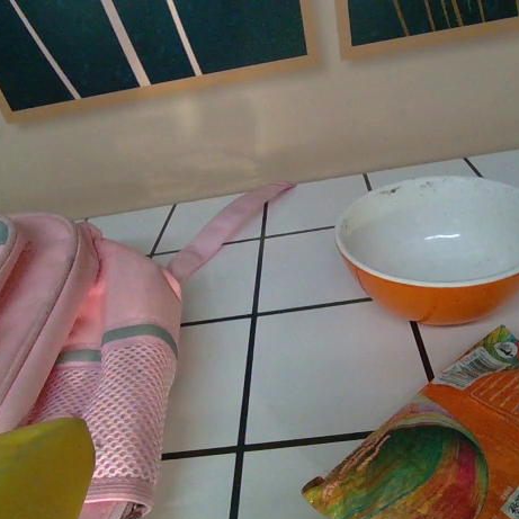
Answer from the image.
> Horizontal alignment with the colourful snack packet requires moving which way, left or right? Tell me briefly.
right
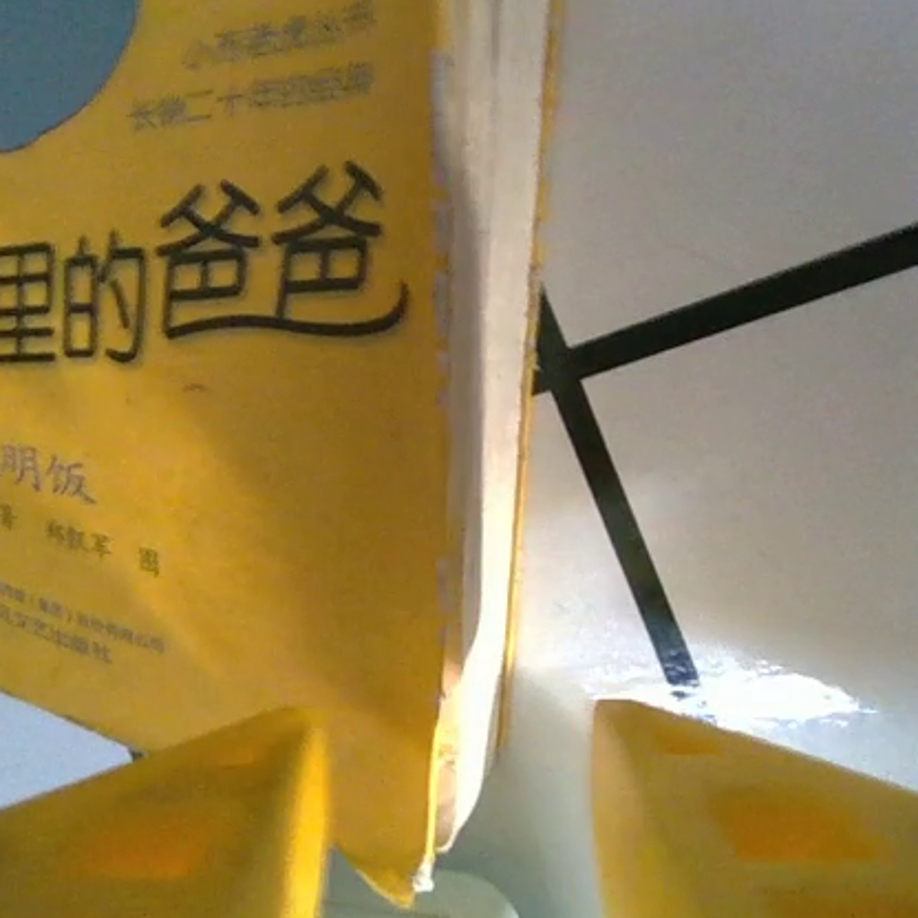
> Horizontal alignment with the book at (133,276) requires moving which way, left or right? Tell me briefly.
left
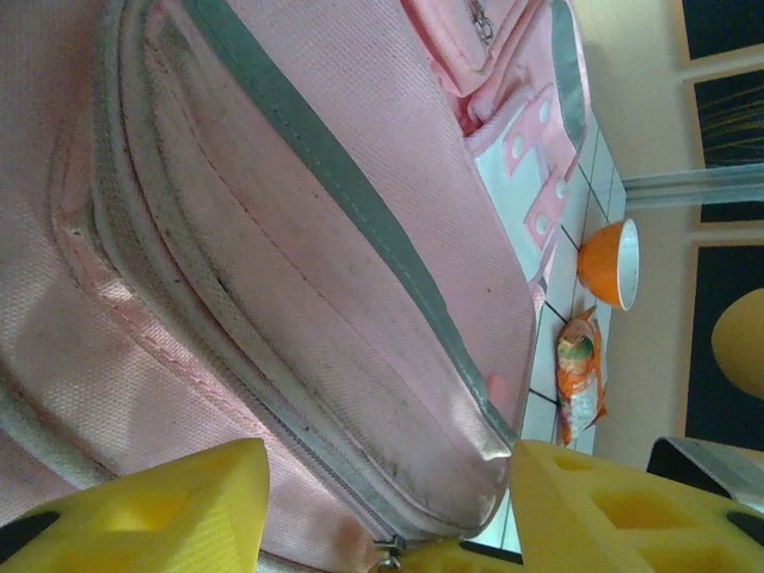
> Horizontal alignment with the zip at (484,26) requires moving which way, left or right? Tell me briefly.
right
